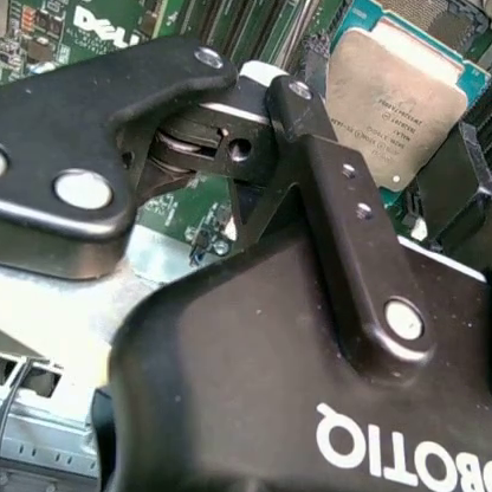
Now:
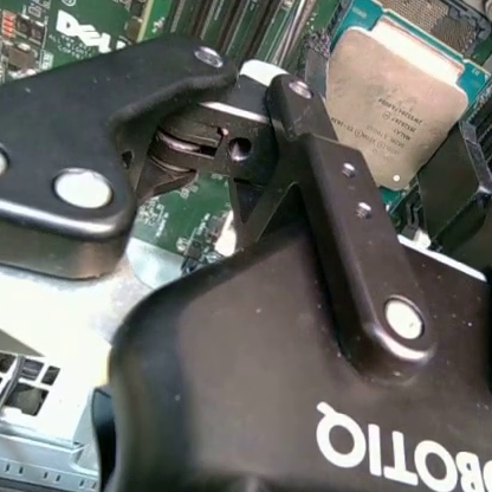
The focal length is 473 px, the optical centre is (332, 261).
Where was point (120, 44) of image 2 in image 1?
[134, 38]
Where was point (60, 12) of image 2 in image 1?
[78, 7]
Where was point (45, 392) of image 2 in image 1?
[58, 375]
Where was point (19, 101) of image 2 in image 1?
on the gripper
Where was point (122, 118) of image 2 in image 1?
on the gripper
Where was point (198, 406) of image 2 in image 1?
on the gripper
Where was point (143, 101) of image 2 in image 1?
on the gripper
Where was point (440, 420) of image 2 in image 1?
on the gripper
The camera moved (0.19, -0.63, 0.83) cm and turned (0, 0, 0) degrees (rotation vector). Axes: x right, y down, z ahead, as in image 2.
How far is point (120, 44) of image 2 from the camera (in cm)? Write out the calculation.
Match in image 1: (134, 38)
Lens distortion: small
Without the rotation = (134, 38) rotated by (0, 0, 0) degrees = (134, 38)
Disparity in x = 134 − 120 = 14 px
Pixels from centre = 134 − 332 = -198 px
Depth = (focal length × move right − pixels from centre × move ahead) ÷ disparity = (473 × 0.19 − (-198) × 0.83) ÷ 14 = (89.87 − (-164.34)) ÷ 14 = 254.21 ÷ 14 = 18.2 cm
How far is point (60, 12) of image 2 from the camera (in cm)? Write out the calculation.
Match in image 1: (78, 7)
Lens distortion: too large to triangulate
Depth ≈ 16.9 cm
